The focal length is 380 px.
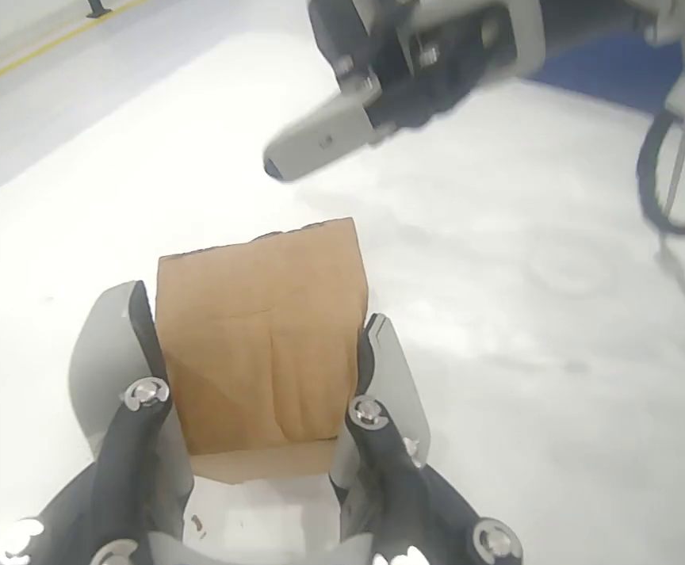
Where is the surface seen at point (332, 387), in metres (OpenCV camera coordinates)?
(-0.003, 0.034, 0.124)

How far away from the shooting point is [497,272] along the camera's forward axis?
11.48 inches

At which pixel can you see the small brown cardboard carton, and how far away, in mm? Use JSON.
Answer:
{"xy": [257, 349], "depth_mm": 124}

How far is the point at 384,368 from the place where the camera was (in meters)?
0.11

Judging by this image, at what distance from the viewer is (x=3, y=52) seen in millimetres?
2038

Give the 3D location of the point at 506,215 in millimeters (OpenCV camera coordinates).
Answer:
(126, -51, 330)

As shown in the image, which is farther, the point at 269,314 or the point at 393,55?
the point at 393,55

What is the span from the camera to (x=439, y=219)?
325 mm

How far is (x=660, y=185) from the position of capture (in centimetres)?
36.3

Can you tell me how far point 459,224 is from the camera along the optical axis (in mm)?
321

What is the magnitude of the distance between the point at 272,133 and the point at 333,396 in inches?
13.53

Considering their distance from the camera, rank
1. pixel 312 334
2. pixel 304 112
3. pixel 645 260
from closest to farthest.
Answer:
pixel 312 334 → pixel 645 260 → pixel 304 112

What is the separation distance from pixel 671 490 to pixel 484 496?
9.8 centimetres

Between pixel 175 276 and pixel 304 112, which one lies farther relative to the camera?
pixel 304 112

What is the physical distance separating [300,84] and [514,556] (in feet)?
1.61

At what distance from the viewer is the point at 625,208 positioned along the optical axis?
341mm

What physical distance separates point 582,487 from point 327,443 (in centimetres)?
16.1

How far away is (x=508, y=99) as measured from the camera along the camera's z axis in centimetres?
44.1
